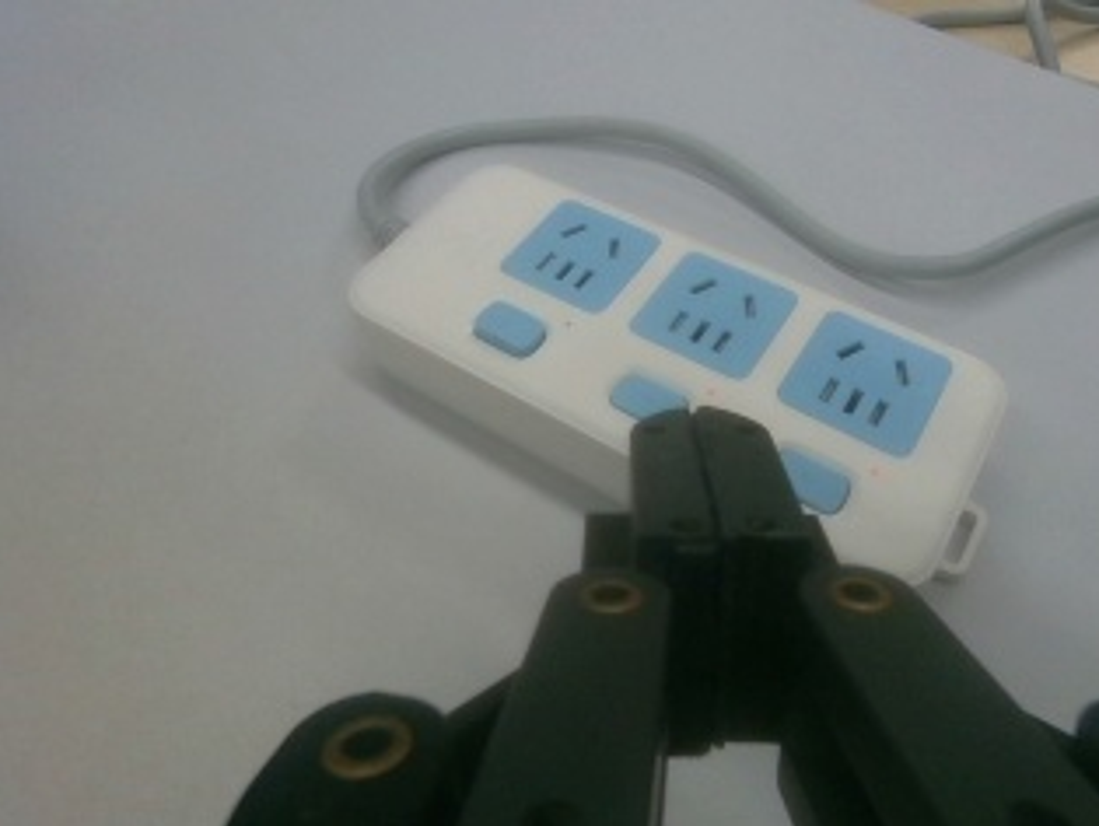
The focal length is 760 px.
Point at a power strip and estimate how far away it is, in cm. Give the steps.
Position in the image: (673, 372)
Endpoints: (378, 255), (968, 498)
Apparent size = √((968 − 378)² + (498 − 255)²) = 638 px
Physical size ≈ 16.5 cm
Depth = focal length × physical size / apparent size = 760 × 16.5 / 638 = 19.7 cm
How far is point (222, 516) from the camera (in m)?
0.201
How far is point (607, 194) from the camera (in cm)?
26.8
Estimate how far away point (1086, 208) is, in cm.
24.7
